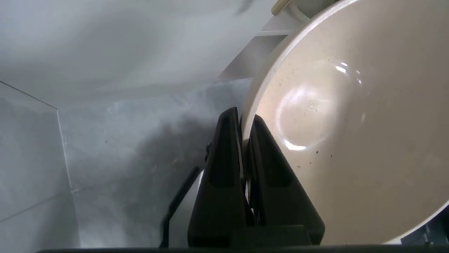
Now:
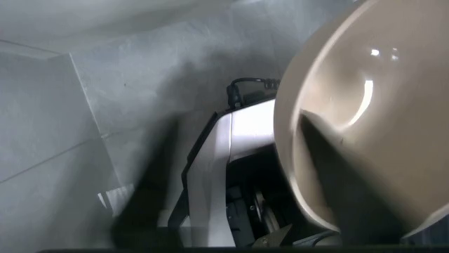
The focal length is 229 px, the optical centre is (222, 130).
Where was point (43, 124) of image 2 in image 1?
[29, 173]
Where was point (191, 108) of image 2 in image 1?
[165, 165]
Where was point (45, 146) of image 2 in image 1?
[28, 195]
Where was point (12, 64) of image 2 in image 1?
[17, 115]
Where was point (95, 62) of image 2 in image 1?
[81, 119]
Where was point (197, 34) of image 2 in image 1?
[177, 104]
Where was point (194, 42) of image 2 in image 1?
[174, 110]
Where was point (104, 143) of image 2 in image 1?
[73, 198]
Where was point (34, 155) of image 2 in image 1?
[18, 203]
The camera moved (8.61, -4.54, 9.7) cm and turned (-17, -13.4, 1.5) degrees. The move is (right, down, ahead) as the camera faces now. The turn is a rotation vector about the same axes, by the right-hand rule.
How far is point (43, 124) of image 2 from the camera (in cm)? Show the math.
Same point in image 1: (29, 173)
Lens distortion: small
Corrected for the turn = (29, 173) rotated by (17, 13.4, -1.5) degrees = (109, 107)
Disparity in x = 109 - 43 = 66 px
Pixels from centre = 109 - 222 = -113 px
Depth = (focal length · move right - pixels from centre · move ahead) / disparity = (229 · 8.61 - (-113) · 9.7) / 66 = (1971.69 - (-1096.1)) / 66 = 3067.79 / 66 = 46.5 cm
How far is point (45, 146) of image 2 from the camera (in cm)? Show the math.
Same point in image 1: (28, 195)
Lens distortion: small
Corrected for the turn = (28, 195) rotated by (17, 13.4, -1.5) degrees = (112, 125)
Disparity in x = 112 - 45 = 67 px
Pixels from centre = 112 - 222 = -110 px
Depth = (focal length · move right - pixels from centre · move ahead) / disparity = (229 · 8.61 - (-110) · 9.7) / 67 = (1971.69 - (-1067)) / 67 = 3038.69 / 67 = 45.4 cm
